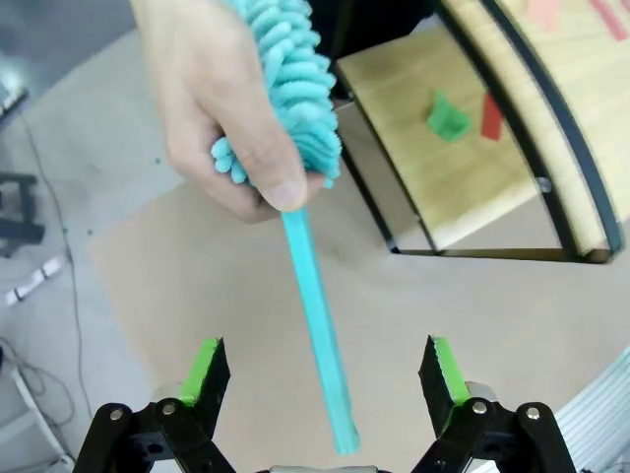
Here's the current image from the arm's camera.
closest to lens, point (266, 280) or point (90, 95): point (266, 280)
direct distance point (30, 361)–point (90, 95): 134.2 cm
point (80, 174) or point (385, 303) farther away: point (80, 174)
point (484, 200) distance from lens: 30.9 cm
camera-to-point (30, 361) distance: 128.0 cm
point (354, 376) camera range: 45.8 cm
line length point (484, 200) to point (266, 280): 28.1 cm
